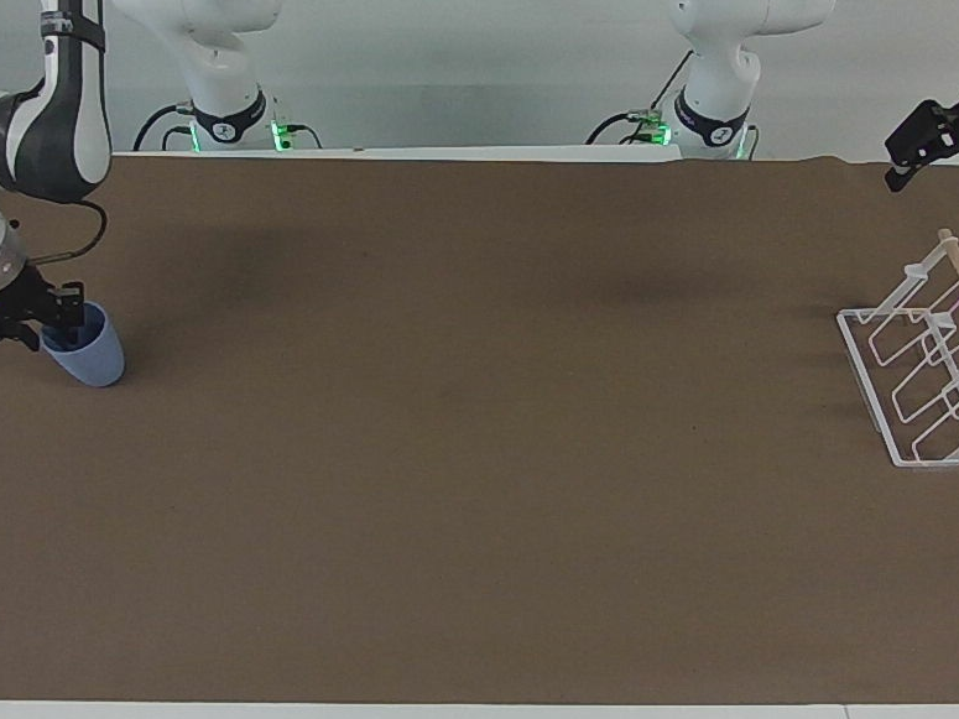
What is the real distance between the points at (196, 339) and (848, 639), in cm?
86.4
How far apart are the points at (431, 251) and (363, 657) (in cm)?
56.2
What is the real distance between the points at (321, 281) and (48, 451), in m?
0.406
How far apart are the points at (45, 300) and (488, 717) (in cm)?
65.7
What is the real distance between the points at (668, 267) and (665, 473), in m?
0.326
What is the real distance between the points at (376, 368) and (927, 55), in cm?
163.7
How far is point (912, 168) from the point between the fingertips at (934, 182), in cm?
6.8
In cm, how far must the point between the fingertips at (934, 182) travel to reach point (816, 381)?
33.8
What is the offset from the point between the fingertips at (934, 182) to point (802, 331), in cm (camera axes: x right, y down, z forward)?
0.5, 15.6, 30.2
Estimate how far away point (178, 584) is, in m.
0.846
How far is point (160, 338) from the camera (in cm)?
103.3
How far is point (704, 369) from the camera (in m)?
1.020
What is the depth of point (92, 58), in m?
0.736
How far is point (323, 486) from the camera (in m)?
0.918
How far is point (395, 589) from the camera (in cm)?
84.9
